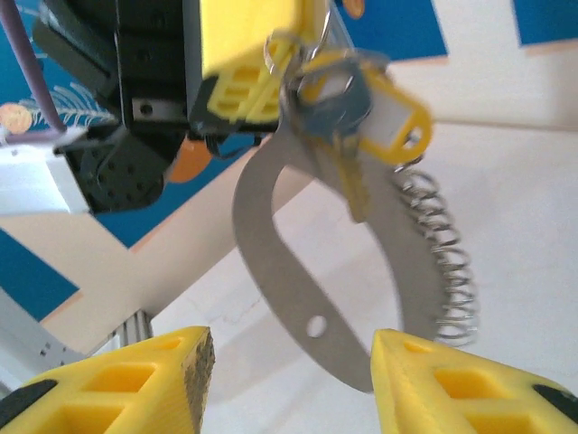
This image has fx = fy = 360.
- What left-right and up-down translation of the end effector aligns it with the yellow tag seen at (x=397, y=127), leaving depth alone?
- Right 1.3 inches, up 1.9 inches.
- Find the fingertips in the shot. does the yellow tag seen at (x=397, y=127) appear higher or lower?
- Higher.
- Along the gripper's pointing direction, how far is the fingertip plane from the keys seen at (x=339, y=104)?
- ~1.7 inches.
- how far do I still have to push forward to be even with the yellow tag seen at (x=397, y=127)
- ~1.7 inches.
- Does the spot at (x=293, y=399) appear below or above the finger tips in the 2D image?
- Below.
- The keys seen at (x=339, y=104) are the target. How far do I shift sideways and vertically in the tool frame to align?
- Right 0.6 inches, up 2.1 inches.
